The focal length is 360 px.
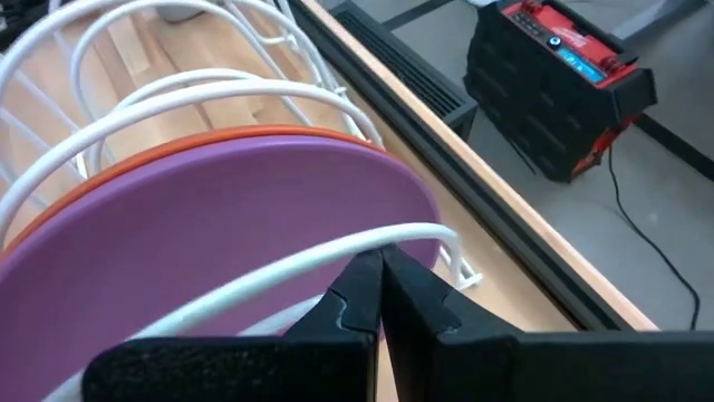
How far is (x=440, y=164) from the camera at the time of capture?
0.952 ft

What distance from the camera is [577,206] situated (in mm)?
1165

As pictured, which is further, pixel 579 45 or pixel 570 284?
pixel 579 45

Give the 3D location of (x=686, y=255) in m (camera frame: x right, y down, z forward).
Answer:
(0.979, 0.169, 1.067)

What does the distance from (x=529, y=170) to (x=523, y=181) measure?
0.05m

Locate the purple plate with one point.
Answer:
(224, 246)

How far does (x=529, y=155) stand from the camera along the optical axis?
123.1cm

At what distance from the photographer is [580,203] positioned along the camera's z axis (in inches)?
45.99

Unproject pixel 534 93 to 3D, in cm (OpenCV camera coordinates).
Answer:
(53.2, -31.1, 107.5)

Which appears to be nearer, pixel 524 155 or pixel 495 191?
pixel 495 191

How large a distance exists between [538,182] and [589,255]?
273 mm

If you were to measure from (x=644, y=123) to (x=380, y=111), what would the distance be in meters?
1.39

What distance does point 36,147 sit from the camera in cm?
36.4

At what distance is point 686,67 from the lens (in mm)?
1379

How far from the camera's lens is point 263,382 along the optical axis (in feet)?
0.11

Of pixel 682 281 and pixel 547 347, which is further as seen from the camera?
pixel 682 281

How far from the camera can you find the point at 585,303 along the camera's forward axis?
0.23 m

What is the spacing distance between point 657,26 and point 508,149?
0.90 metres
